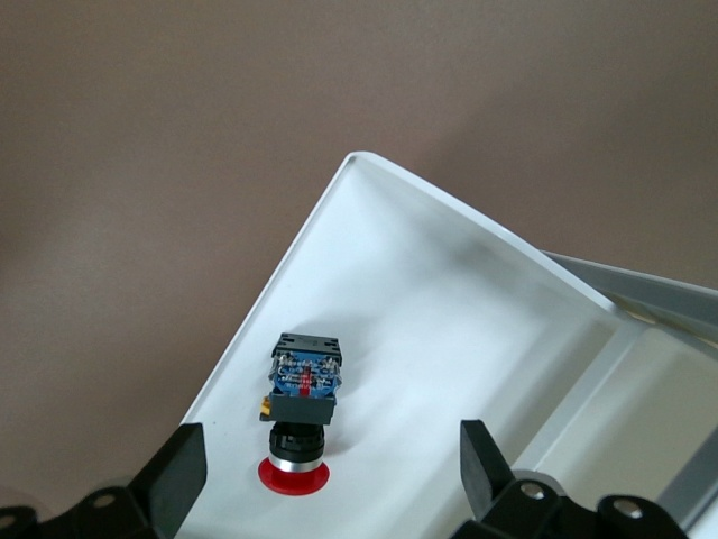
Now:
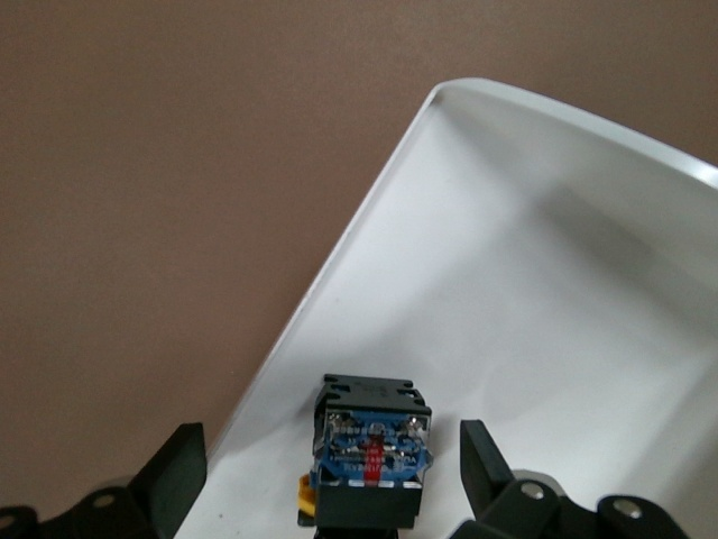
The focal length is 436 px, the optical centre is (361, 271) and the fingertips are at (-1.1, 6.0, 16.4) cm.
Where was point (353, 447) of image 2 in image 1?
[292, 373]
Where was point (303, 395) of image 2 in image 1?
[268, 346]
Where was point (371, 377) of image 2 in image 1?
[311, 336]
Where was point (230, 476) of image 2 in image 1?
[220, 397]
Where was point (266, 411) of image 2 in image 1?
[243, 356]
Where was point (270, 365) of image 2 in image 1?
[246, 327]
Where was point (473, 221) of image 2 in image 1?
[381, 241]
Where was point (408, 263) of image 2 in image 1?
[336, 264]
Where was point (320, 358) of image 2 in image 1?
[278, 323]
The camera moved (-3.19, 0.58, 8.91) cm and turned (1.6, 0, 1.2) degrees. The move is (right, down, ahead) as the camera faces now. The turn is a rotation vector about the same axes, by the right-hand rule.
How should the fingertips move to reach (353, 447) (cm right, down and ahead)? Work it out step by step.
In image 1: (292, 373)
Lens distortion: small
Without the rotation = (292, 373) rotated by (-1.6, 0, -1.2) degrees = (294, 387)
Disparity in y = 387 - 447 = -60 px
Pixels from centre = 387 - 271 = 116 px
Depth = (focal length * move down - pixels from centre * move ahead) / disparity = (436 * 0.58 - 116 * 8.91) / (-60) = (252.88 - 1033.56) / (-60) = -780.68 / (-60) = 13.0 cm
Right of the camera = (x - centre x) * depth / focal length = (353 - 361) * 13.0 / 436 = -0.2 cm
Down from the camera = (y - centre y) * depth / focal length = (447 - 271) * 13.0 / 436 = 5.2 cm
Offset = (right, down, depth) - fingertips = (-0.2, 5.2, 13.0) - (-1.1, 6.0, 16.4) = (0.9, -0.8, -3.4) cm
Between the fingers? maybe
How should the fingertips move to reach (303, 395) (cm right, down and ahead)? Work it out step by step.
In image 1: (268, 346)
Lens distortion: small
Without the rotation = (268, 346) rotated by (-1.6, 0, -1.2) degrees = (269, 361)
Disparity in x = 269 - 303 = -34 px
Pixels from centre = 269 - 361 = -92 px
Depth = (focal length * move right - pixels from centre * move ahead) / disparity = (436 * (-3.19) - (-92) * 8.91) / (-34) = (-1390.84 - (-819.72)) / (-34) = -571.12 / (-34) = 16.8 cm
Right of the camera = (x - centre x) * depth / focal length = (303 - 361) * 16.8 / 436 = -2.2 cm
Down from the camera = (y - centre y) * depth / focal length = (395 - 271) * 16.8 / 436 = 4.8 cm
Offset = (right, down, depth) - fingertips = (-2.2, 4.8, 16.8) - (-1.1, 6.0, 16.4) = (-1.1, -1.2, 0.4) cm
Between the fingers? maybe
